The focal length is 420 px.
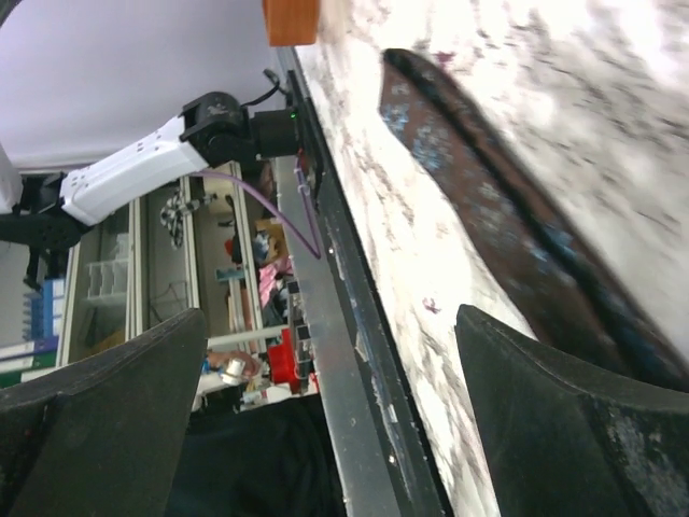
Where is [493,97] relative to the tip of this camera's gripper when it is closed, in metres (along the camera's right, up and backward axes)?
(0.063, 0.084, -0.016)

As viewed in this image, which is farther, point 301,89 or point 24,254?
point 24,254

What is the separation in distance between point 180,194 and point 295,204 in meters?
2.162

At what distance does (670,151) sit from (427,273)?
0.163m

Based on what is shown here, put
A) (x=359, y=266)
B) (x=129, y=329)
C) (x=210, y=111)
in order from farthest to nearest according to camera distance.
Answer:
(x=129, y=329)
(x=210, y=111)
(x=359, y=266)

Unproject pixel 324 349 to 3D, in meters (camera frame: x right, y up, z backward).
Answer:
(-0.041, -0.157, -0.750)

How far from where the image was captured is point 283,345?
119.6cm

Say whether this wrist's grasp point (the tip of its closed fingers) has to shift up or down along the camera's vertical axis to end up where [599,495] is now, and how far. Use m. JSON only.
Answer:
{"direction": "down", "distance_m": 0.019}

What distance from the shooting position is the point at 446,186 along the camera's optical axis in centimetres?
18.4

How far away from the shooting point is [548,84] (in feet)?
0.447

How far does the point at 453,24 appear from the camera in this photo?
184 millimetres

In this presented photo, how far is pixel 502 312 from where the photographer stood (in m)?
0.185

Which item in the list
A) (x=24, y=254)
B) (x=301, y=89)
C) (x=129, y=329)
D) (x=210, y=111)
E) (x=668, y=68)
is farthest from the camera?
(x=24, y=254)

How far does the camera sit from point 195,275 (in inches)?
93.78

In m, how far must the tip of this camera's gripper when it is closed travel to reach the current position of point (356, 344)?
0.308

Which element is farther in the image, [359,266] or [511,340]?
[359,266]

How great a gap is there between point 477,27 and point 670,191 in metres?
0.104

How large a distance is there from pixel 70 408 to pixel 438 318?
20.6cm

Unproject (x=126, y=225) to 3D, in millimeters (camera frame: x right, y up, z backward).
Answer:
(-1405, 223, -2670)

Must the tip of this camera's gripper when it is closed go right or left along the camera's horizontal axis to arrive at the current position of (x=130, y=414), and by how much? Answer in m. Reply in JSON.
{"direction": "left", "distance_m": 0.043}

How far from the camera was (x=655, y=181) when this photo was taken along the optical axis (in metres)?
0.106

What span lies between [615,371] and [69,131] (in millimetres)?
960

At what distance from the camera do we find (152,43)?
0.713 meters

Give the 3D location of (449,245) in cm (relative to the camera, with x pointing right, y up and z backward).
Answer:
(5.4, 0.8, -22.3)

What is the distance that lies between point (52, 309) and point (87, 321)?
0.189 m

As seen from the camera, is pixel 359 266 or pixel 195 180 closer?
pixel 359 266

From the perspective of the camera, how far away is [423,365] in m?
0.290
